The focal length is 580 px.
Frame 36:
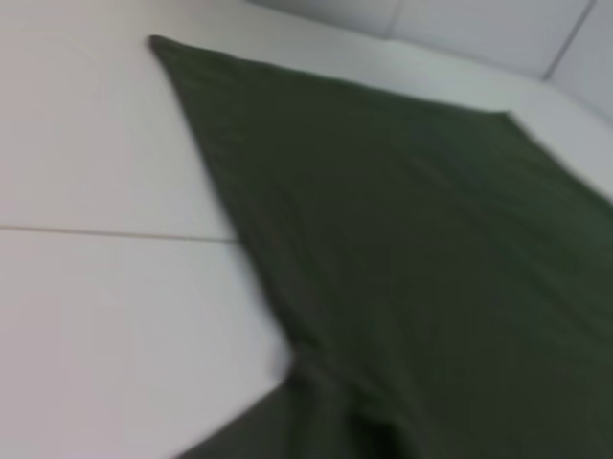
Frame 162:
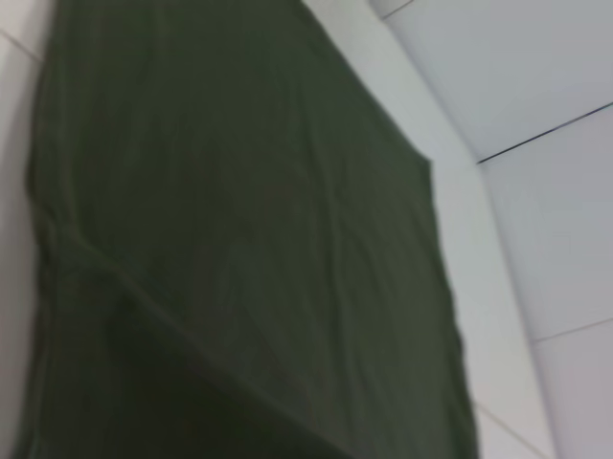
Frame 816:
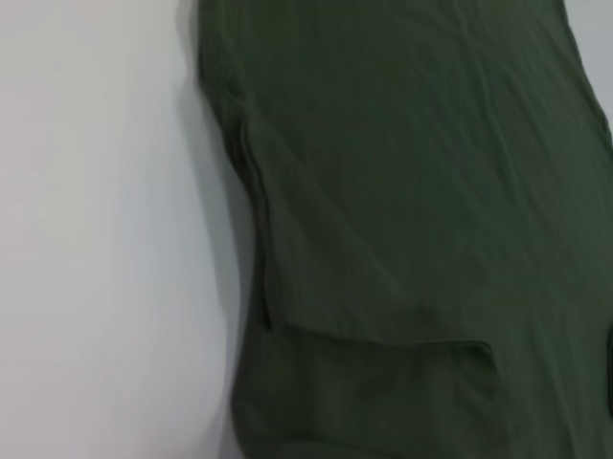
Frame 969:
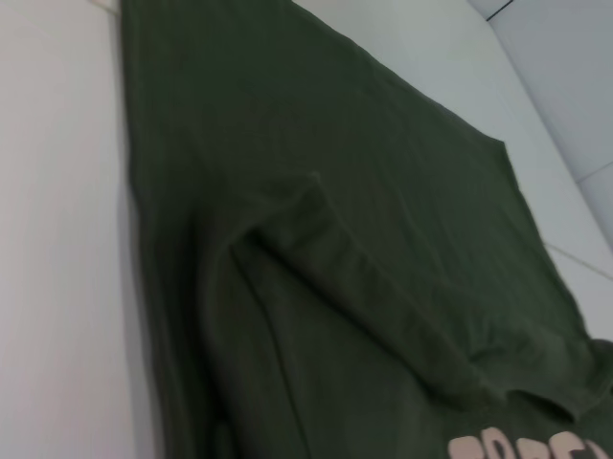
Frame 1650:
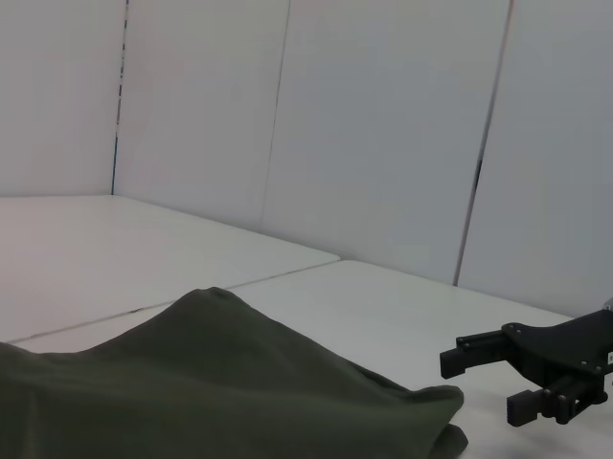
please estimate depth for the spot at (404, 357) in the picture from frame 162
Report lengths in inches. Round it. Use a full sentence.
The camera sees the spot at (404, 357) in the picture from frame 162 at a depth of 19 inches.
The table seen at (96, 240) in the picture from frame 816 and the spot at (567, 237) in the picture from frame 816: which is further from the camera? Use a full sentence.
Comparing the spot at (567, 237) in the picture from frame 816 and the table seen at (96, 240) in the picture from frame 816, the more distant object is the spot at (567, 237) in the picture from frame 816.
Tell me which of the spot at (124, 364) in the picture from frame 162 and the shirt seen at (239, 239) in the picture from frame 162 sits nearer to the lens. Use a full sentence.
Comparing the spot at (124, 364) in the picture from frame 162 and the shirt seen at (239, 239) in the picture from frame 162, the smaller distance from the camera belongs to the spot at (124, 364) in the picture from frame 162.
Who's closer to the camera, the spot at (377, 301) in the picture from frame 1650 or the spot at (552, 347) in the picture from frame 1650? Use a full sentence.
In the comparison between the spot at (377, 301) in the picture from frame 1650 and the spot at (552, 347) in the picture from frame 1650, the closer to the camera is the spot at (552, 347) in the picture from frame 1650.
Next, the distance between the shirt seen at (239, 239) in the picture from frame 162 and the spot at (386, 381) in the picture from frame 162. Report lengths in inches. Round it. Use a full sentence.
As the crow flies, the shirt seen at (239, 239) in the picture from frame 162 to the spot at (386, 381) in the picture from frame 162 is 7 inches.
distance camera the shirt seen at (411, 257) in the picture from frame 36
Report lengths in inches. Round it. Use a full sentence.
The camera is separated from the shirt seen at (411, 257) in the picture from frame 36 by 17 inches.
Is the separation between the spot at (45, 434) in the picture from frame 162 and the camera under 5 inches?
No.
